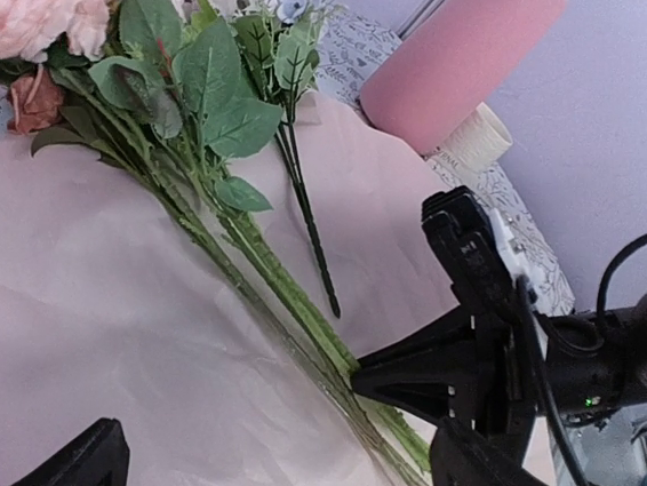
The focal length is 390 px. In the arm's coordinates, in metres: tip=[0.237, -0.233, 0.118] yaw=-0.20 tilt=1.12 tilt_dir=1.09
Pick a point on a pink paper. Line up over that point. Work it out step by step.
Pink paper: pixel (465, 50)
Spot straight below the gripper: (172, 455)
Offset right in the image ≈ 0.196 m
Offset up in the image ≈ 0.347 m
Image right, in the arm's axes = (cos(yaw), sin(yaw)) = (cos(-0.20), sin(-0.20)) = (0.980, -0.199)
Image up, in the arm's axes = (-sin(yaw), cos(yaw)) = (0.199, 0.980)
Move = offset right * image right + offset up * image up = 0.196 * (0.980, -0.199) + 0.347 * (0.199, 0.980) = (0.261, 0.301) m
Goal = tip + move = (0.237, -0.233) + (0.261, 0.301) = (0.498, 0.068) m
Length of the move = sqrt(0.261^2 + 0.301^2) = 0.398 m
Lined up already (within 0.02 m)? 0.398 >= 0.02, so no
